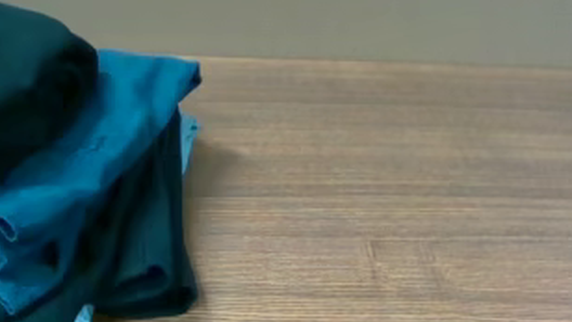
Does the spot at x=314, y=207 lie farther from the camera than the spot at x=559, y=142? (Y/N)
N.
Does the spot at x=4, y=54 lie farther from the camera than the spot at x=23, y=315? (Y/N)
Y.
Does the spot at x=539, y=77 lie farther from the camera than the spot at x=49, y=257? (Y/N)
Y.
